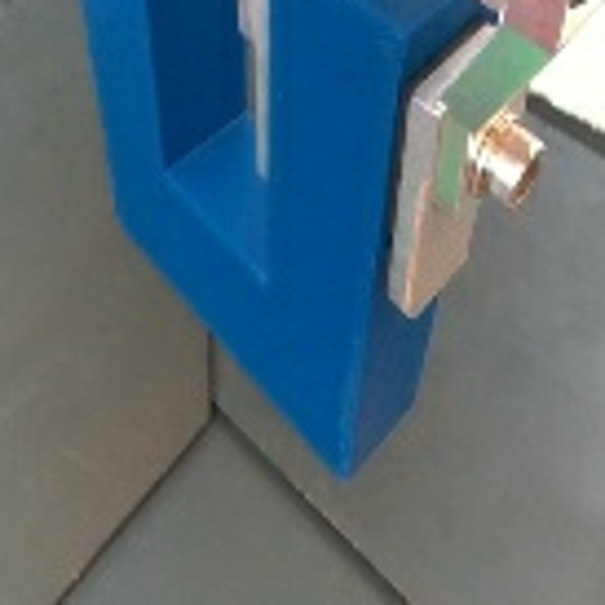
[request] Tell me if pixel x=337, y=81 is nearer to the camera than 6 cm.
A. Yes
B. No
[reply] B. No
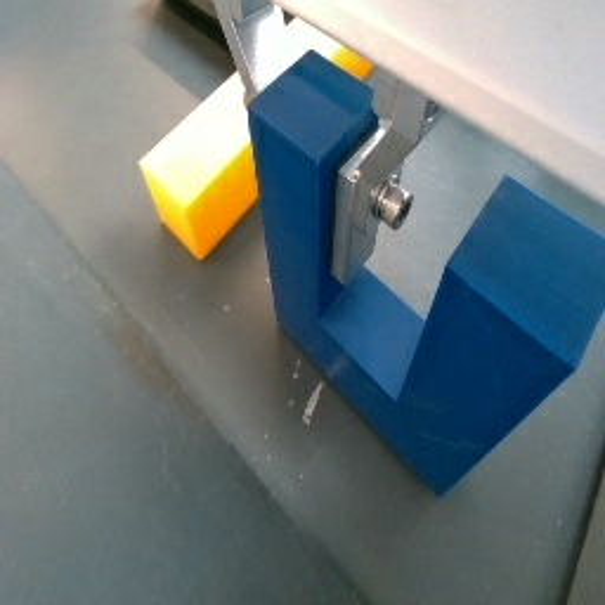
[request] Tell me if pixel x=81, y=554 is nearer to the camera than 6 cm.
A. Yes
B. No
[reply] B. No
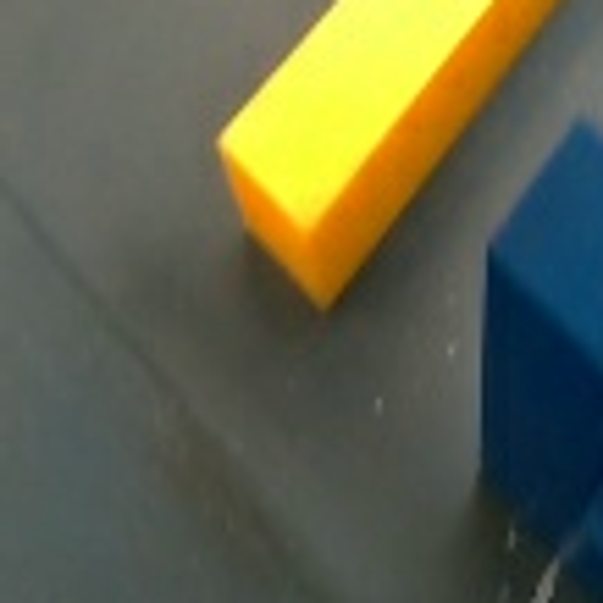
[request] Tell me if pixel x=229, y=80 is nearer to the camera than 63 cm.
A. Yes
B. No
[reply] A. Yes
